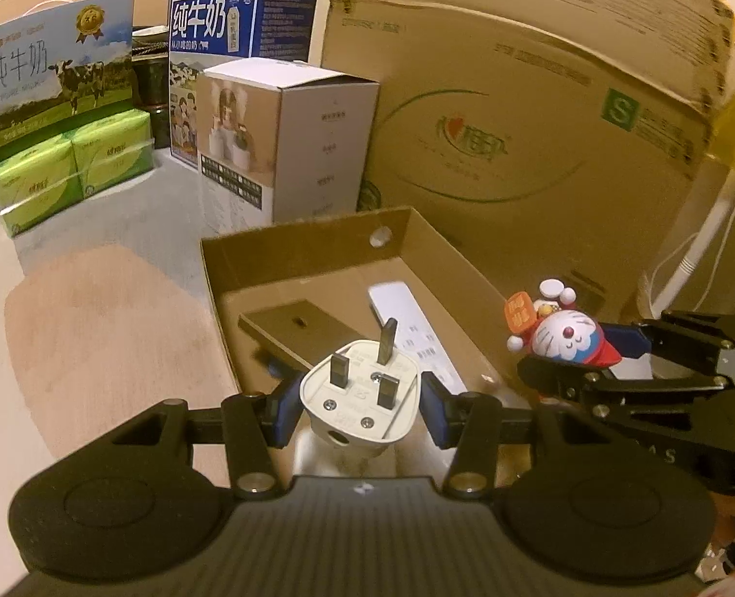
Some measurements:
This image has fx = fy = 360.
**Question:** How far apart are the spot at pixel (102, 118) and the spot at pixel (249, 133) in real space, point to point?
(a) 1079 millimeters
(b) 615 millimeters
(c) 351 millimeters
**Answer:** c

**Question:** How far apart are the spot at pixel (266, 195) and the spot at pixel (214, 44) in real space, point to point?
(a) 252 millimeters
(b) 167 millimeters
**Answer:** a

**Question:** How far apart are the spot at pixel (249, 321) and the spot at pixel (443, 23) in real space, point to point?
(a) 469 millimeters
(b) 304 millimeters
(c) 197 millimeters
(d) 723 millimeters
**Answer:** b

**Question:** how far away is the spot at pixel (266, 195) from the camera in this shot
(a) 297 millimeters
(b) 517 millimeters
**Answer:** a

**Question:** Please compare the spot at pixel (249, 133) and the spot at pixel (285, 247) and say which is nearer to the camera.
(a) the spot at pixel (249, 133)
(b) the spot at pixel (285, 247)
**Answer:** a

